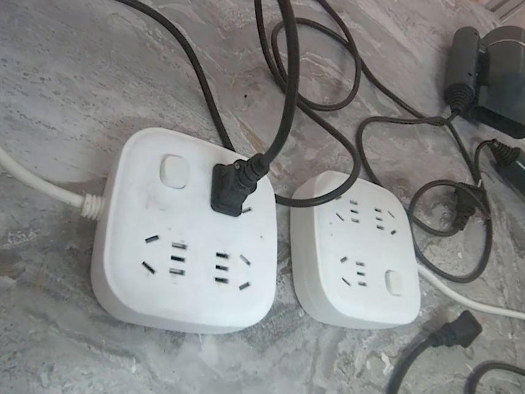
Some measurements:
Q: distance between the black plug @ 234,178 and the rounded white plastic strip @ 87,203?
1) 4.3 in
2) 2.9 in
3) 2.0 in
2
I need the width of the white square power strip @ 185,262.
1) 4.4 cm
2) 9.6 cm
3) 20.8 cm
2
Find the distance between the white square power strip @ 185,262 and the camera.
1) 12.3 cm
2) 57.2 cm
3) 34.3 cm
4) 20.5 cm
4
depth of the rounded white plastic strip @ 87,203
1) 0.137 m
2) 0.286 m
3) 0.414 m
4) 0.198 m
4
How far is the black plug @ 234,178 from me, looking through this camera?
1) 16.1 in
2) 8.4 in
2
